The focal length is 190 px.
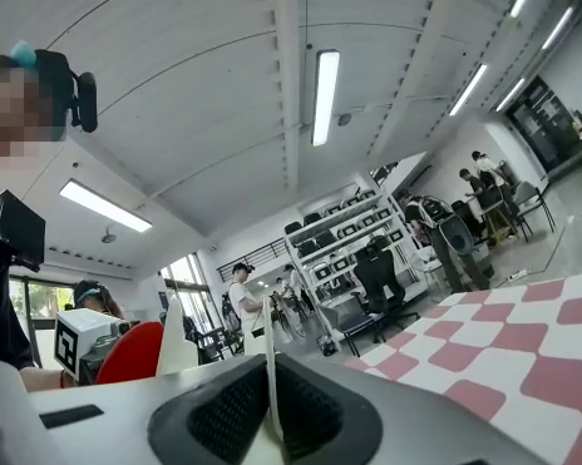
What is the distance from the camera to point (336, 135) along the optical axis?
3038 mm

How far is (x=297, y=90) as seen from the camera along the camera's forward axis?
178.1 cm

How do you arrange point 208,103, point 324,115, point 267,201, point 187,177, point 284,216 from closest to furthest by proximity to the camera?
point 208,103 → point 324,115 → point 187,177 → point 267,201 → point 284,216

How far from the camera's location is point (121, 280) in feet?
9.431

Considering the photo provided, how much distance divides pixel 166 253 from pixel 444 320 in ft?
13.822

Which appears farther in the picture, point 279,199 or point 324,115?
point 279,199

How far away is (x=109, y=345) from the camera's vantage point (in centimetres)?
14.1

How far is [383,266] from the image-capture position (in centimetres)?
210.8

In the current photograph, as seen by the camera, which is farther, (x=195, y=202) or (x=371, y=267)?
(x=195, y=202)

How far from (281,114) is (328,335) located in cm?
317.1

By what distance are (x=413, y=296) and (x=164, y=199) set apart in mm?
4028

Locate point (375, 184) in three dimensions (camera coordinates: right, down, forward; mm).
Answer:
(1729, -997, 3782)

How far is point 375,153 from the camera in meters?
3.922

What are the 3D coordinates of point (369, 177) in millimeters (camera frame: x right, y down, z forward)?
(1620, -1161, 3836)

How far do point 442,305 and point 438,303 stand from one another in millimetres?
2648

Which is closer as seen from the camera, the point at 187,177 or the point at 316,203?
the point at 187,177

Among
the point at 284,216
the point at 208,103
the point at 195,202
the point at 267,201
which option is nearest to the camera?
the point at 208,103

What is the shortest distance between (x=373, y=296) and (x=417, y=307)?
3.816 feet

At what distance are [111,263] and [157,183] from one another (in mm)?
2236

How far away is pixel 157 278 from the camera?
12.903 feet

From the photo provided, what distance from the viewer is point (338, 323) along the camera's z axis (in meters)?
1.847

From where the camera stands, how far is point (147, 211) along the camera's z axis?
2305 mm

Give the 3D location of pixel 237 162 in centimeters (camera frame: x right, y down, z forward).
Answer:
(-72.6, -99.7, 255.6)
